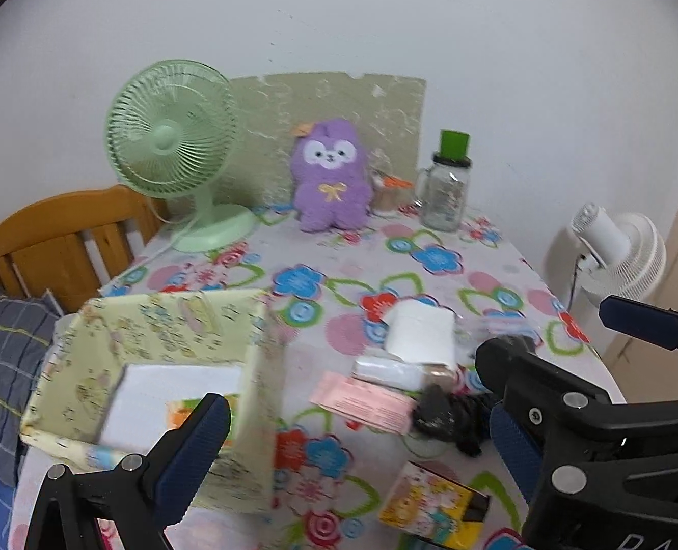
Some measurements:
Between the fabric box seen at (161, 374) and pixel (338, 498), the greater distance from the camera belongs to the fabric box seen at (161, 374).
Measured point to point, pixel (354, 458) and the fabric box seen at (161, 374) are 21.6 cm apart.
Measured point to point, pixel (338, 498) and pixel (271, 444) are 6.8 cm apart.
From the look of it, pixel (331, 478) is 21.1 cm from the camera.
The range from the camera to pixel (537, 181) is 65.9 cm.
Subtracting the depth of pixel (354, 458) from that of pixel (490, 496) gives -5.7 cm.
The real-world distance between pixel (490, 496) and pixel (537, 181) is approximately 74.9 cm.
